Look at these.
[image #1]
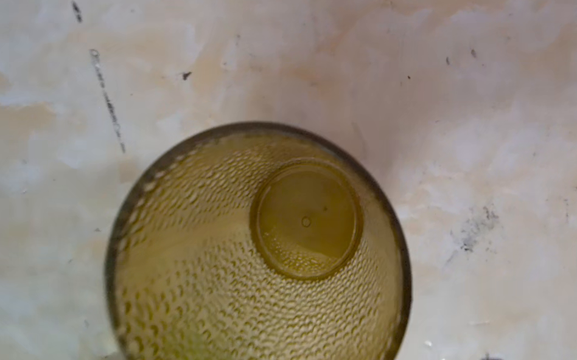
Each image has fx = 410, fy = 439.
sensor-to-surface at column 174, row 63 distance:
184 millimeters
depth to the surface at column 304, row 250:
178 millimeters
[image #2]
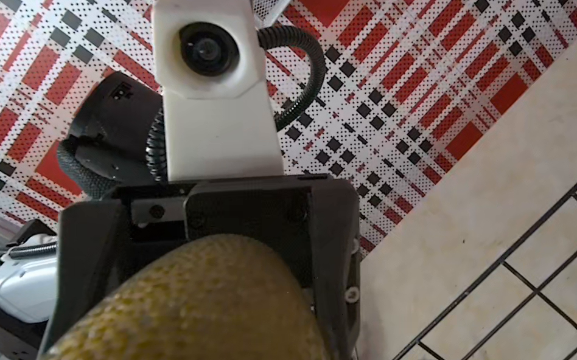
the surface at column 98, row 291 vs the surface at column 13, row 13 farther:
the surface at column 13, row 13
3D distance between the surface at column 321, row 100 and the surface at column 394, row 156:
172 millimeters
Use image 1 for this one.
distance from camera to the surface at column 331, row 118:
173 millimeters
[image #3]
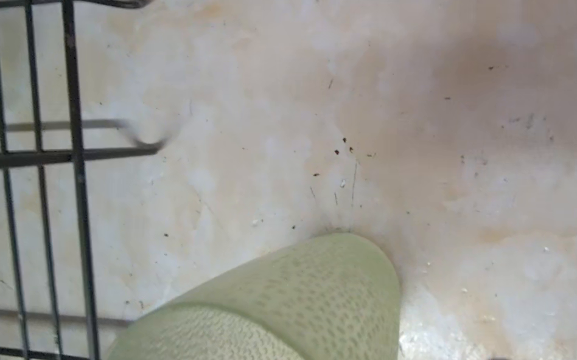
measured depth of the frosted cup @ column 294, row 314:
107 millimeters
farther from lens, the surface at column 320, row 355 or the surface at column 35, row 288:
the surface at column 35, row 288
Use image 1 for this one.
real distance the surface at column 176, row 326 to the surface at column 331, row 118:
93 millimeters
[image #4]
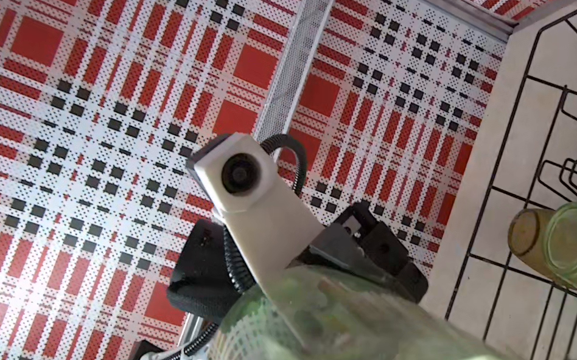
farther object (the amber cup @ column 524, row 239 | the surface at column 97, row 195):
the surface at column 97, row 195
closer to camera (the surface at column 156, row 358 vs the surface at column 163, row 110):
the surface at column 156, row 358
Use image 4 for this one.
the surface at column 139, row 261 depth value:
881 millimeters
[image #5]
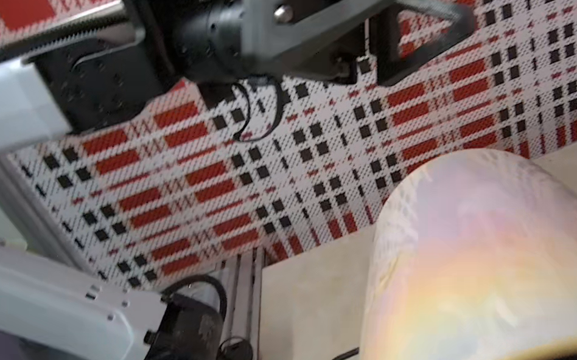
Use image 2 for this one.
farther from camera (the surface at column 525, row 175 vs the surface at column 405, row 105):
the surface at column 405, row 105
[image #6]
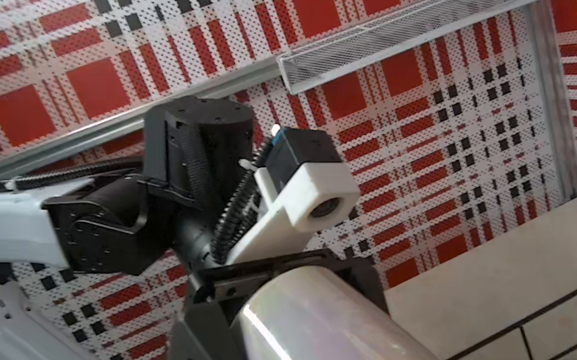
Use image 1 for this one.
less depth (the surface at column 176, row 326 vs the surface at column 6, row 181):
the surface at column 176, row 326
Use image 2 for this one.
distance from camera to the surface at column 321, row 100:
704 millimeters
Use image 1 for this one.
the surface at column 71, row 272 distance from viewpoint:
202 millimeters
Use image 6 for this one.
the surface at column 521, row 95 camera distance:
744 millimeters
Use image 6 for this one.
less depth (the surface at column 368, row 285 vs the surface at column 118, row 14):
the surface at column 368, row 285
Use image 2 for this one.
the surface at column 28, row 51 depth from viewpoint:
680 millimeters
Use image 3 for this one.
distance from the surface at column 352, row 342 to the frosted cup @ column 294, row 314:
19 millimeters
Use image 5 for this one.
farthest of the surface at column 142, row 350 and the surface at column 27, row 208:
the surface at column 27, row 208
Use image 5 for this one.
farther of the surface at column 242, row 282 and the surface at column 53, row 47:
the surface at column 242, row 282
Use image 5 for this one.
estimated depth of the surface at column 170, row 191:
742 millimeters
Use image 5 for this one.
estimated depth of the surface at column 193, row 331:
437 millimeters
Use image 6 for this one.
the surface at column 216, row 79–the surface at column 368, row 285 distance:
512 millimeters
